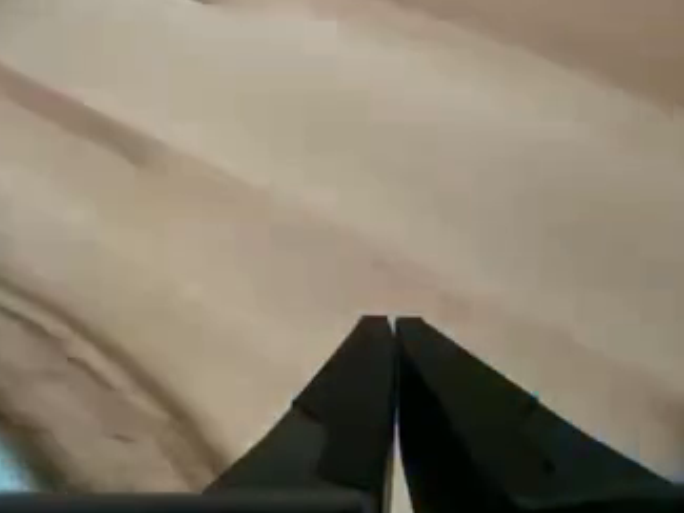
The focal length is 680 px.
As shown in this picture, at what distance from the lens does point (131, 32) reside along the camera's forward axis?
202mm

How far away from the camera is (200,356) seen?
0.719 feet

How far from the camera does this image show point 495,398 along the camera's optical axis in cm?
7.7

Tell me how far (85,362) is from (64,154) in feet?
0.235

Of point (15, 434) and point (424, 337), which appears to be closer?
point (424, 337)

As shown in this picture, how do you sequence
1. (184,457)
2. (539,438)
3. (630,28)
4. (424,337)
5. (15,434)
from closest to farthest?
(539,438)
(424,337)
(630,28)
(184,457)
(15,434)

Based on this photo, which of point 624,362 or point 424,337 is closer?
point 424,337

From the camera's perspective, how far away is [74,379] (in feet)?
0.778

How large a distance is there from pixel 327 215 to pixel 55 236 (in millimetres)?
112

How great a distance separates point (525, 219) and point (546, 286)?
0.055ft

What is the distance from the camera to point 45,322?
0.244 m

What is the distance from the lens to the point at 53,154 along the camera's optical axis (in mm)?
231

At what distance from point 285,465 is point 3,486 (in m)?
0.243

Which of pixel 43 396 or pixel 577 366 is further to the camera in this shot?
pixel 43 396

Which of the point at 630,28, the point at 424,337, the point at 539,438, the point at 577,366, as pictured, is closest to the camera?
the point at 539,438

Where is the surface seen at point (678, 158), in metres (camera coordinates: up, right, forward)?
(0.020, 0.070, 0.142)

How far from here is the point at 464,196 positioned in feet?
0.543

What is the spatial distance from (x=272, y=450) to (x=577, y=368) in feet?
0.381

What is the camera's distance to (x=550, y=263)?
0.160m

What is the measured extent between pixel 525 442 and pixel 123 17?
0.183 meters

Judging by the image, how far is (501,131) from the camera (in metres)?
0.158

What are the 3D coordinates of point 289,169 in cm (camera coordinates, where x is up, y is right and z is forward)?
(2.4, -1.5, 18.7)

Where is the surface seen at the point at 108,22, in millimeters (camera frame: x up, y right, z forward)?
(72, -72, 206)
